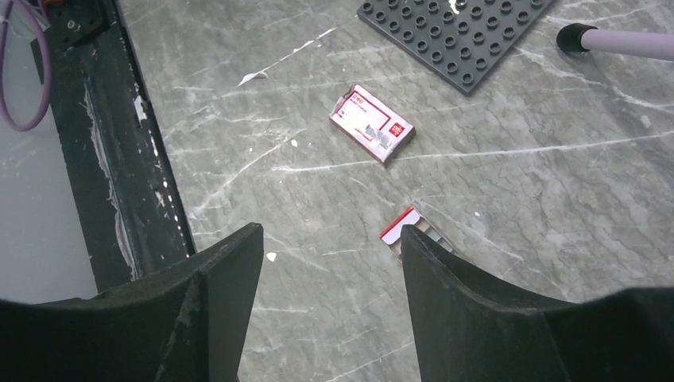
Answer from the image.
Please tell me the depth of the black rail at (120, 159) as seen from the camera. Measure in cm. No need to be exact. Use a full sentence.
Relative to the camera, the black rail at (120, 159) sits at a depth of 38 cm.
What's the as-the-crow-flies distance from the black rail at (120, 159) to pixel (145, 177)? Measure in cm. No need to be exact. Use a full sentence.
In the real scene, the black rail at (120, 159) and pixel (145, 177) are separated by 4 cm, point to point.
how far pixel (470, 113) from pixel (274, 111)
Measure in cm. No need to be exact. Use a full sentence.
Pixel (470, 113) and pixel (274, 111) sit about 18 cm from each other.
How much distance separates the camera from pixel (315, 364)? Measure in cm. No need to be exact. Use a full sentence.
Pixel (315, 364) is at a depth of 29 cm.
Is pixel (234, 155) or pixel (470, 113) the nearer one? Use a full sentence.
Of pixel (234, 155) and pixel (470, 113), the shallower in depth is pixel (470, 113).
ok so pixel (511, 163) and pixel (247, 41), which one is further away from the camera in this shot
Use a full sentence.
Given pixel (511, 163) and pixel (247, 41), the farther one from the lens is pixel (247, 41).
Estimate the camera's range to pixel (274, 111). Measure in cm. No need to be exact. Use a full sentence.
The estimated depth of pixel (274, 111) from the camera is 33 cm.
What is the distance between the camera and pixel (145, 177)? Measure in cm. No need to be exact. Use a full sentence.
The camera is separated from pixel (145, 177) by 37 cm.
